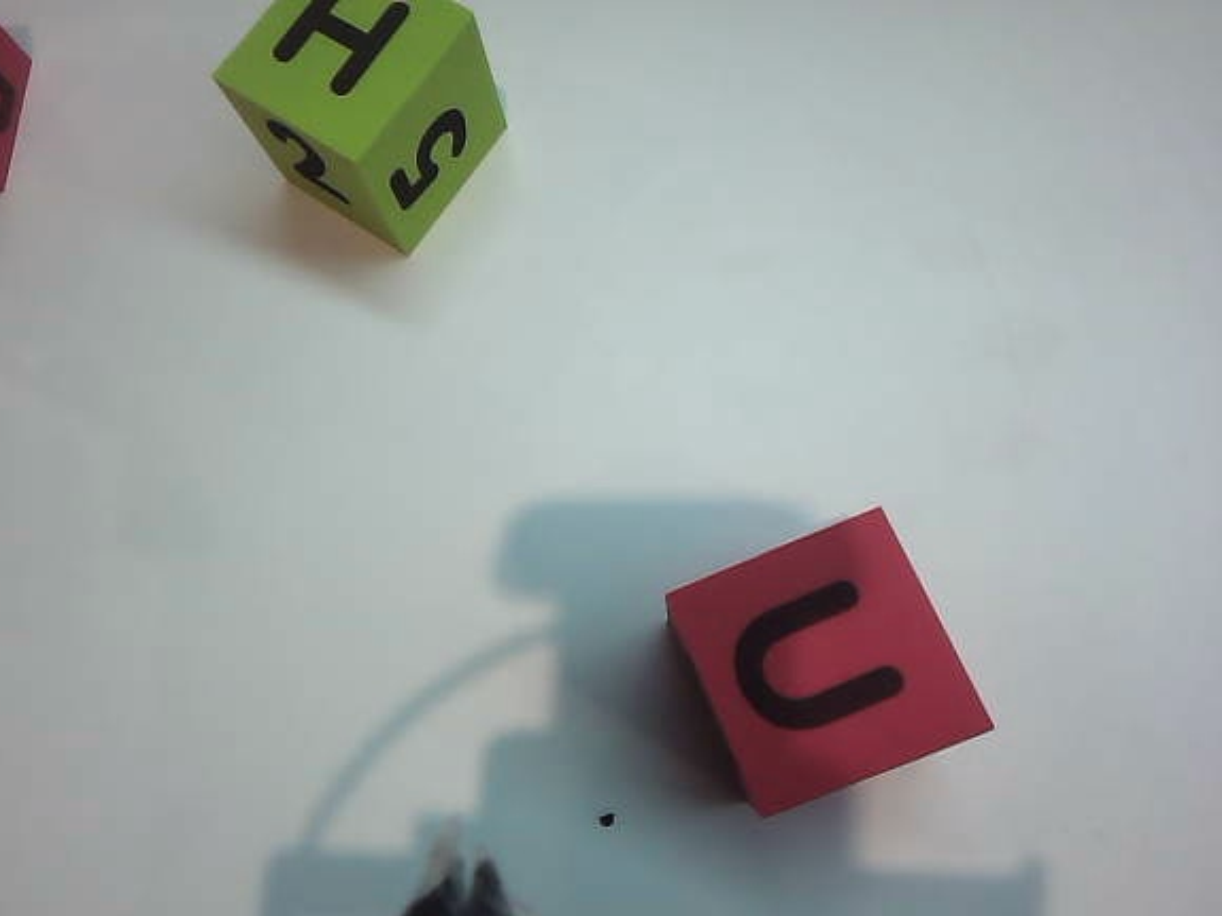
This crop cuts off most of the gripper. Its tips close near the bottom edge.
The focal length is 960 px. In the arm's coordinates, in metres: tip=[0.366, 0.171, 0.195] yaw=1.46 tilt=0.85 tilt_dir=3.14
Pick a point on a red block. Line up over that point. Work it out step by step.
Red block: at (832, 679)
Going straight down, the gripper lands at: (601, 832)
Error right in the image ≈ 0.052 m
Error up in the image ≈ 0.033 m
Image right, in the arm's axes = (cos(yaw), sin(yaw)) = (cos(1.46), sin(1.46)) = (0.111, 0.994)
Image up, in the arm's axes = (-sin(yaw), cos(yaw)) = (-0.994, 0.111)
Move = error right × image right + error up × image up = 0.052 × (0.111, 0.994) + 0.033 × (-0.994, 0.111) = (-0.027, 0.055) m
New position = tip + move = (0.366, 0.171) + (-0.027, 0.055) = (0.339, 0.226) m
Distance to move = √((-0.027)² + 0.055²) = 0.061 m
Already lined up (within 0.02 m)? 0.061 ≥ 0.02, so no
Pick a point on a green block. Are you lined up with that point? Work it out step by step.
Green block: at (368, 96)
Going straight down, the gripper lands at: (601, 832)
Error right in the image ≈ -0.056 m
Error up in the image ≈ 0.178 m
Image right, in the arm's axes = (cos(yaw), sin(yaw)) = (cos(1.46), sin(1.46)) = (0.111, 0.994)
Image up, in the arm's axes = (-sin(yaw), cos(yaw)) = (-0.994, 0.111)
Move = error right × image right + error up × image up = -0.056 × (0.111, 0.994) + 0.178 × (-0.994, 0.111) = (-0.183, -0.036) m
New position = tip + move = (0.366, 0.171) + (-0.183, -0.036) = (0.183, 0.135) m
Distance to move = √((-0.183)² + (-0.036)²) = 0.187 m
Lined up (within 0.02 m)? 0.187 ≥ 0.02, so no
